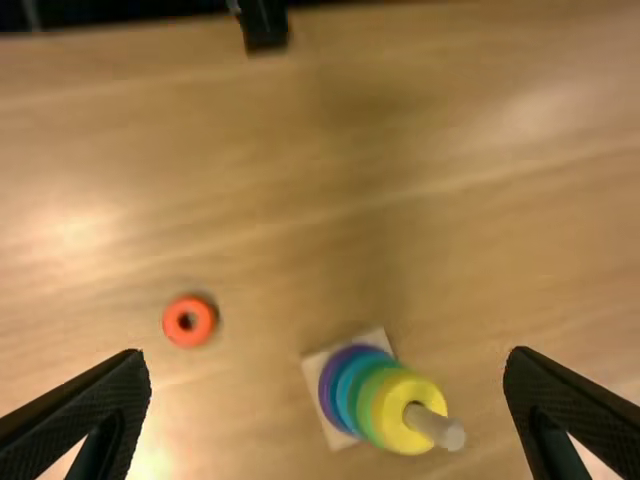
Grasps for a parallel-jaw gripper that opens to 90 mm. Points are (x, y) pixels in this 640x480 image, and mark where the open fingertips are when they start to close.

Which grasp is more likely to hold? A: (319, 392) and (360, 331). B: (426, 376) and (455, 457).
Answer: B

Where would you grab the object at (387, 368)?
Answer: [[423, 459], [448, 397]]

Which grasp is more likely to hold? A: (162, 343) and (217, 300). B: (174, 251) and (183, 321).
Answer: A

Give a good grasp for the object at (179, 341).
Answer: [[189, 286], [193, 359]]

